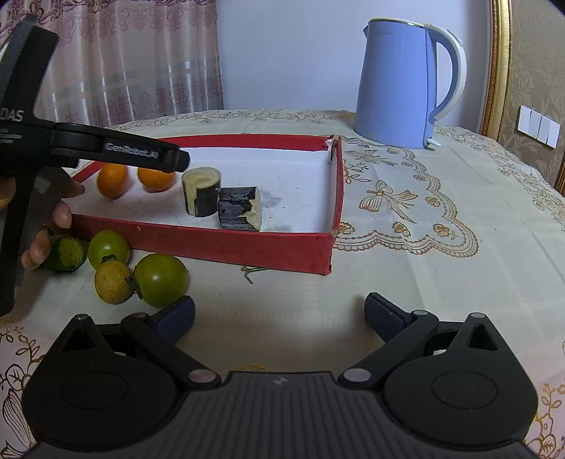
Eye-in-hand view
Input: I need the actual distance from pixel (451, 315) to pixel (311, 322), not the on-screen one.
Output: About 9.5 cm.
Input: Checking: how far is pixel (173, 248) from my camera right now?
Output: About 18.3 cm.
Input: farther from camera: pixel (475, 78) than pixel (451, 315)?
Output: Yes.
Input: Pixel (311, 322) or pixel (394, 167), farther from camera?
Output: Pixel (394, 167).
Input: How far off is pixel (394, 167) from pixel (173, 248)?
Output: About 28.8 cm.
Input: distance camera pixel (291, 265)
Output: About 17.5 cm.
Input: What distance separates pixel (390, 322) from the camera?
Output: About 10.2 cm.
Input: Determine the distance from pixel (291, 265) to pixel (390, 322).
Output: About 8.5 cm.
